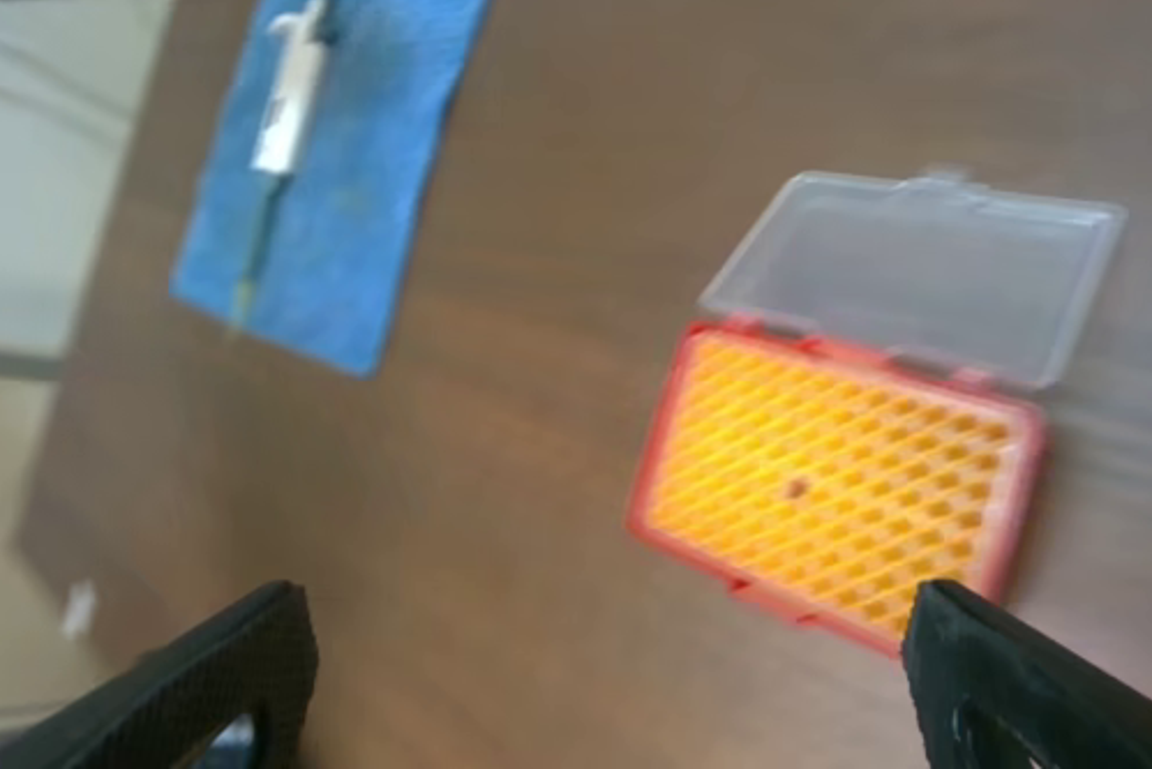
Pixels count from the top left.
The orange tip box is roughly 4.8 inches across.
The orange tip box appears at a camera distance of 9.9 inches.
